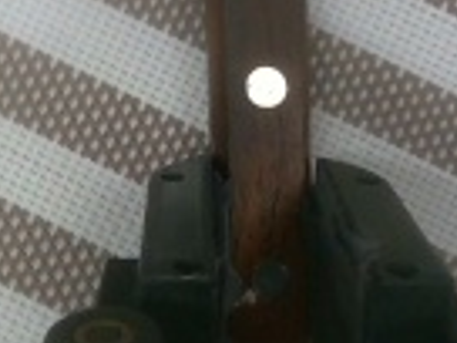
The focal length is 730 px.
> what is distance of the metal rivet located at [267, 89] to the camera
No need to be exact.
Roughly 3 inches.
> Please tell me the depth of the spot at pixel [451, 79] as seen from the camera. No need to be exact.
Roughly 5 inches.
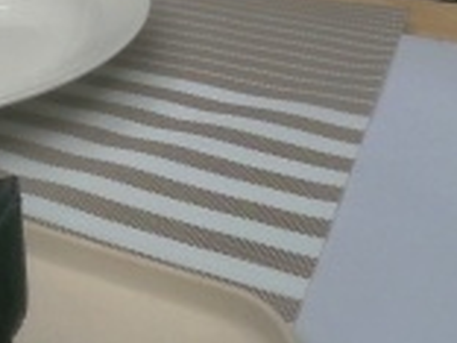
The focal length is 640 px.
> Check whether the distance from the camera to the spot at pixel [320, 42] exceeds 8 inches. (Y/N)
Y.
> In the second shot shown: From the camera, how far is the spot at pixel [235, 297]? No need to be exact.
Roughly 9 inches.
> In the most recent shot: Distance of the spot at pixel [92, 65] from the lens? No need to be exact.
Roughly 12 inches.
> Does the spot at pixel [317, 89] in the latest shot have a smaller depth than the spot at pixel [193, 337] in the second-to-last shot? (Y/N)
N.
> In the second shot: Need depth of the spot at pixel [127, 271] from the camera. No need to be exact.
Roughly 9 inches.
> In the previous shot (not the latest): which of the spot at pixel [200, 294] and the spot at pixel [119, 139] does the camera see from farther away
The spot at pixel [119, 139].
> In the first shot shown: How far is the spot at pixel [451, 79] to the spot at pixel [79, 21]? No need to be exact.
Roughly 2 inches.
